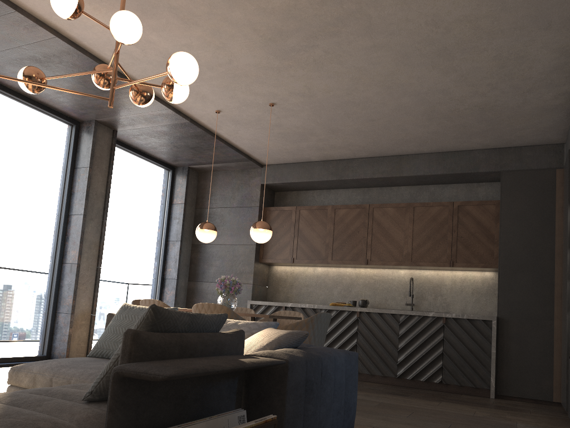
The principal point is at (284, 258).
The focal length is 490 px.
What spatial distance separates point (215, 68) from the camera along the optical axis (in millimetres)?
4688

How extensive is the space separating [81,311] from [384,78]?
4.38 metres

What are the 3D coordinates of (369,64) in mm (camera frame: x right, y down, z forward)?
(759, -1738, 4393)

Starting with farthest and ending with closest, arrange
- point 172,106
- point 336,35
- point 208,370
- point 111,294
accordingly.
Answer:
point 111,294
point 172,106
point 336,35
point 208,370

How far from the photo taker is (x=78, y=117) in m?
6.07

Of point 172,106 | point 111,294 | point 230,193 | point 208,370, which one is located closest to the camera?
point 208,370

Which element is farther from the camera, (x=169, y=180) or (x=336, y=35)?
(x=169, y=180)

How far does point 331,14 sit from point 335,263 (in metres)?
3.84

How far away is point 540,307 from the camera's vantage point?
5706 mm

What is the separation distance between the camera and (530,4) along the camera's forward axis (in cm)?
343

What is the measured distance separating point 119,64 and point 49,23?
1.35m

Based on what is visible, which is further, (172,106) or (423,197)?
(423,197)

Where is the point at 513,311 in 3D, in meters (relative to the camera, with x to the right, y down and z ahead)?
(2.70, 0.62, 5.82)

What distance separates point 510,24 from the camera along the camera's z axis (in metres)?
3.68

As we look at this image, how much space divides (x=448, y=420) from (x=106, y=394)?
124 inches

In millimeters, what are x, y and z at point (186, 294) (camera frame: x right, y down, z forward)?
(-1585, 567, 7884)

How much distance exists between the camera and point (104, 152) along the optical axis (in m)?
6.31

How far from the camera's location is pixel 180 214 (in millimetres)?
7756

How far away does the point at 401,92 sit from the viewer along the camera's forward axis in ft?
16.0

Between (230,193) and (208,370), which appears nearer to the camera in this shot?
(208,370)

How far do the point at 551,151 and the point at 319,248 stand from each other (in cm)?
319

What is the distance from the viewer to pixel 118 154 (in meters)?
6.88

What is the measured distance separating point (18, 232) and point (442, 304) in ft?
17.5
